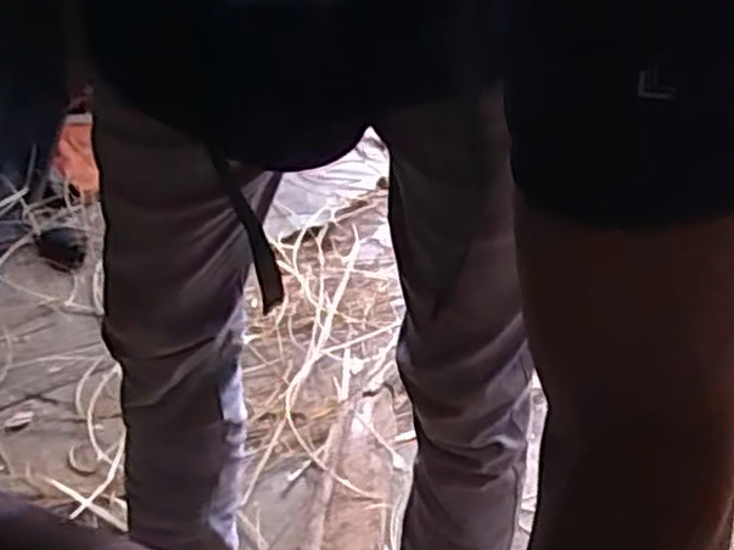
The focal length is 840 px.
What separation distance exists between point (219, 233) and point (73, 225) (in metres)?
1.044

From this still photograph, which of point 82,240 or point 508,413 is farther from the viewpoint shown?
point 82,240

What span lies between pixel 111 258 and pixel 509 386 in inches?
13.69

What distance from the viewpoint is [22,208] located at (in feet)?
5.529

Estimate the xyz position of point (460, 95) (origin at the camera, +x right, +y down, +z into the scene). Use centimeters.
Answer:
(5.8, -10.7, 49.2)

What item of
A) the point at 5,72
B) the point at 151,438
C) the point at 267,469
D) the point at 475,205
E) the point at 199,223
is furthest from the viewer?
the point at 5,72

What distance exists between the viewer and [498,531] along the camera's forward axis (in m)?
0.707

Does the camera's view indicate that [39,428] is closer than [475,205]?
No

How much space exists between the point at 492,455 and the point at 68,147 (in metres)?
1.406

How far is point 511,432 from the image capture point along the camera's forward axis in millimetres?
658

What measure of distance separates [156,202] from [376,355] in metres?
0.693

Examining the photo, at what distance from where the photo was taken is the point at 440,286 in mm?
595

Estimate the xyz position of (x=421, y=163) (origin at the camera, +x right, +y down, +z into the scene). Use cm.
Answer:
(4.1, -7.7, 57.5)

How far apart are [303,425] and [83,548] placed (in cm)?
57.5

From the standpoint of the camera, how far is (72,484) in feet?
3.904

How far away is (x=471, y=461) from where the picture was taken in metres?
0.652

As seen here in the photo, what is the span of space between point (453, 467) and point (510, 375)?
0.092 m

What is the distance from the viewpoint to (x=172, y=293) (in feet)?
2.415

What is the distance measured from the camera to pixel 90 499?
115.1 centimetres

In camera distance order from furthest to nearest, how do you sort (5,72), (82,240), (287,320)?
(5,72) > (82,240) > (287,320)

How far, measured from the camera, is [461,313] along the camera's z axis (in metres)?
0.591

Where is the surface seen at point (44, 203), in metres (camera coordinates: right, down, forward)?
(-0.594, -0.137, 1.719)

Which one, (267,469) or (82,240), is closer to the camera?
(267,469)
